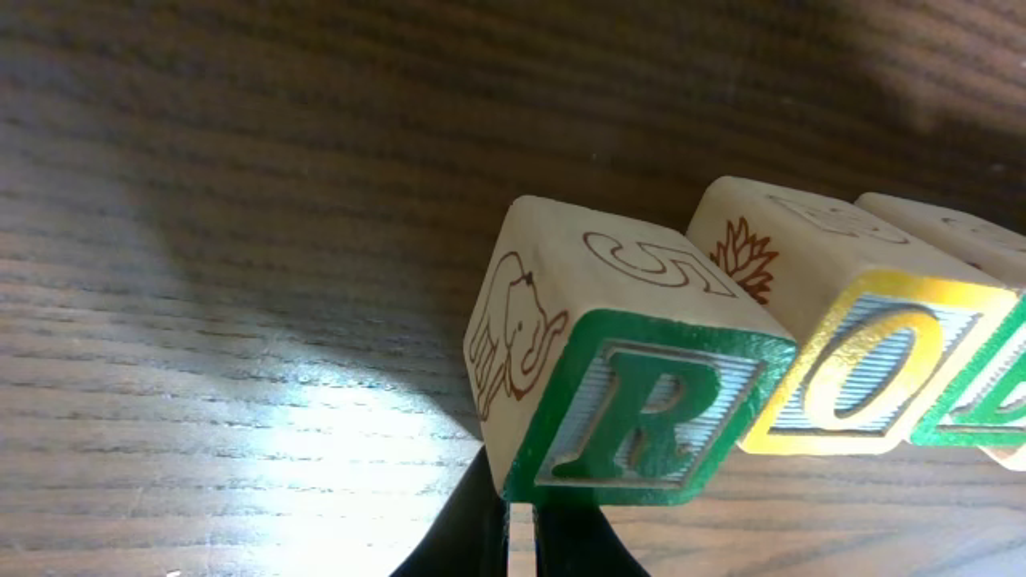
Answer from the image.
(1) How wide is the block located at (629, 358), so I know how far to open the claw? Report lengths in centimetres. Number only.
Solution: 4.2
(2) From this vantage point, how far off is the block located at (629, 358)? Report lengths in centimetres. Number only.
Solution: 5.7
